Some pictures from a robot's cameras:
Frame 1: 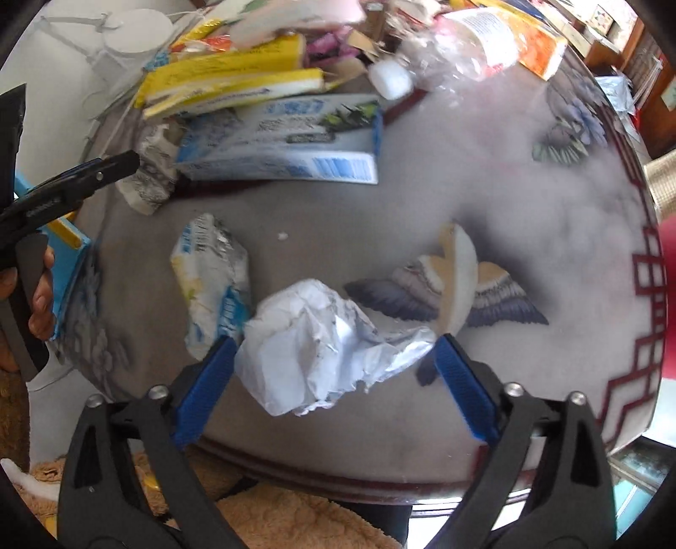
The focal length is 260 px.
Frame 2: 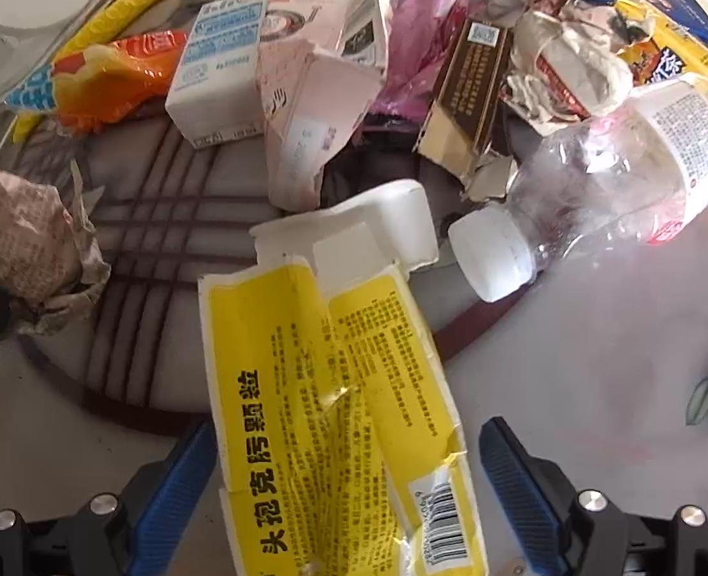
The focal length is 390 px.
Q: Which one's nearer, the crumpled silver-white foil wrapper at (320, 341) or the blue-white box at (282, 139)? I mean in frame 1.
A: crumpled silver-white foil wrapper
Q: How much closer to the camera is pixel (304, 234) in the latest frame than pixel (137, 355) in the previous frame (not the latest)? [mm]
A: 34
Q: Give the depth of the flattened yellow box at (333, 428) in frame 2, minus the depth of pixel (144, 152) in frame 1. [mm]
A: -60
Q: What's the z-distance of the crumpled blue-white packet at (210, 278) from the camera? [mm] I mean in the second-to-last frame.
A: 139
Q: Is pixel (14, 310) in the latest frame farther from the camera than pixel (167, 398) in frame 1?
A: yes
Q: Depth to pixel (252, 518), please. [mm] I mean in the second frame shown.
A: 95
